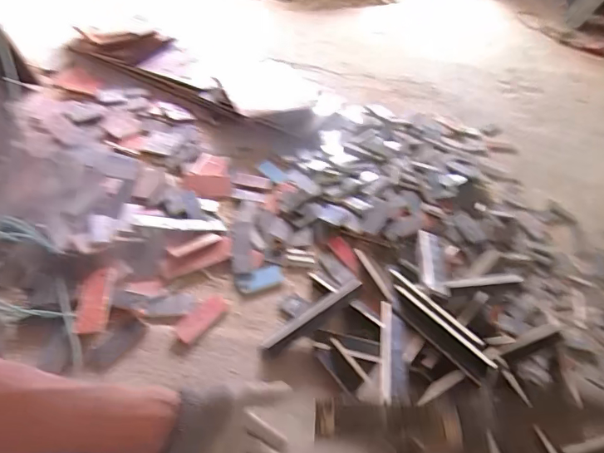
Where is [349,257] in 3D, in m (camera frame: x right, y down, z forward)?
(0.186, 0.120, 1.835)

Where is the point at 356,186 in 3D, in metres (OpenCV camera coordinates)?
(0.247, -0.180, 2.094)

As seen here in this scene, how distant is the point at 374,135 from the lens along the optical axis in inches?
96.03

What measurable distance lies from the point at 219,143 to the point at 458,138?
132.6 centimetres

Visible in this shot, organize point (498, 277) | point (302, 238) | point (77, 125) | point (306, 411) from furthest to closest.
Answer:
point (77, 125) → point (302, 238) → point (498, 277) → point (306, 411)

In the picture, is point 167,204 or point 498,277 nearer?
point 498,277

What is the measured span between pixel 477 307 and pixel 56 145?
2.083m

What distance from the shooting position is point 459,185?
2186 mm

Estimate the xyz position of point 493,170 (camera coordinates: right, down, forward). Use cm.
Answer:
(99.0, -28.9, 239.3)

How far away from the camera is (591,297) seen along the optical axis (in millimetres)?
1822

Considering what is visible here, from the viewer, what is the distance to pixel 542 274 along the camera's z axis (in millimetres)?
1864

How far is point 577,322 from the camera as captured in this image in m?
1.705

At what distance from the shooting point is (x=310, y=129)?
2.457 metres

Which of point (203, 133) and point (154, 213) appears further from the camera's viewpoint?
point (203, 133)

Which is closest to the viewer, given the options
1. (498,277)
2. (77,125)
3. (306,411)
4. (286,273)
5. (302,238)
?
(306,411)

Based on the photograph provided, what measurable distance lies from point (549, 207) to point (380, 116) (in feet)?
3.387

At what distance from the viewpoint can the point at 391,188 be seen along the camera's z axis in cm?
209.4

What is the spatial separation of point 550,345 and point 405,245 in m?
0.640

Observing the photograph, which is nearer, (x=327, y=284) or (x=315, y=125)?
(x=327, y=284)

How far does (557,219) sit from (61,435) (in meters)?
2.262

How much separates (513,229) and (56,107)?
7.778ft

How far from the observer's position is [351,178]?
2.128m

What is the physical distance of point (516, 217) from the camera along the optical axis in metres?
2.136
